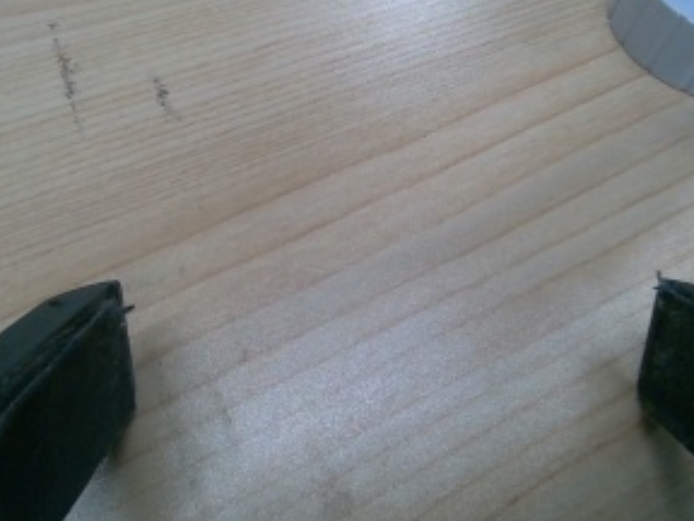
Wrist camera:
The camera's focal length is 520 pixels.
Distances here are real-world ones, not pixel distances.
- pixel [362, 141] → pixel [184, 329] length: 5.8 cm
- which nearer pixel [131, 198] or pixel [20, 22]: pixel [131, 198]
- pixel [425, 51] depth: 13.7 cm
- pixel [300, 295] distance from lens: 10.4 cm
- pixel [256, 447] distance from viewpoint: 9.0 cm
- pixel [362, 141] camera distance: 12.3 cm
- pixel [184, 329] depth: 10.0 cm
